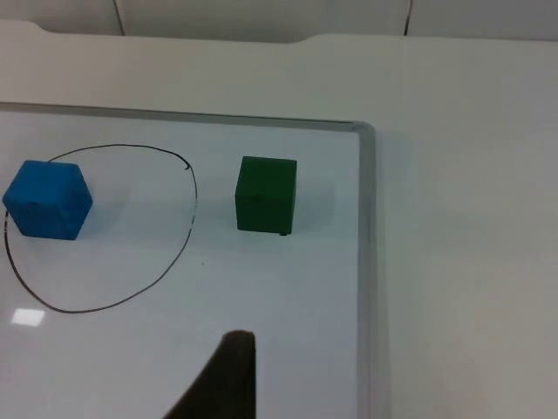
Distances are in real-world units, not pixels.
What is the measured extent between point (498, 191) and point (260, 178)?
0.240 m

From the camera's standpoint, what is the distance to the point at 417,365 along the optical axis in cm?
40.2

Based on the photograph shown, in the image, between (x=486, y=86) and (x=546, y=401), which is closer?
(x=546, y=401)

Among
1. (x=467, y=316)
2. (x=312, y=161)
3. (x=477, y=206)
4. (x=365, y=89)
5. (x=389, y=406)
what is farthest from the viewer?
(x=365, y=89)

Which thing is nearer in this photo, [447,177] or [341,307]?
[341,307]

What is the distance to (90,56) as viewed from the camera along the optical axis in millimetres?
692

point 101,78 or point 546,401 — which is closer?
point 546,401

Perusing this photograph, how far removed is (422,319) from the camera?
1.405 ft

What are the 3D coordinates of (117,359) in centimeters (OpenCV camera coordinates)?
(-12.2, 10.2, 40.5)

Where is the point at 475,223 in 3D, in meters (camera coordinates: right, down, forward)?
(0.184, -0.001, 0.497)

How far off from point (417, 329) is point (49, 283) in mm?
307

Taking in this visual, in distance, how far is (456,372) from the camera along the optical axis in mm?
398

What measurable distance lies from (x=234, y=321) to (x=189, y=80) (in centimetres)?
35.1

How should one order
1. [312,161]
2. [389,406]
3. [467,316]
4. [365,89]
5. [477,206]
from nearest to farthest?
[389,406], [467,316], [477,206], [312,161], [365,89]

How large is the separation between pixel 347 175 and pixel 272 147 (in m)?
0.088

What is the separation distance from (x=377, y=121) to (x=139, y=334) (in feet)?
1.143

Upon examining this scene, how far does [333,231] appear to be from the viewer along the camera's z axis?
0.488 meters

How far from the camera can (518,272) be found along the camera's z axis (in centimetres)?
45.9

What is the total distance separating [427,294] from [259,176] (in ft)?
0.570

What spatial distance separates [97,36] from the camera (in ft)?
2.378

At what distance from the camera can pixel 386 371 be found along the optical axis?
39.9 centimetres

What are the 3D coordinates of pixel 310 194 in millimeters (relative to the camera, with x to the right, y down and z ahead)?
(32, -30, 520)

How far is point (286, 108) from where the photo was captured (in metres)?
0.616
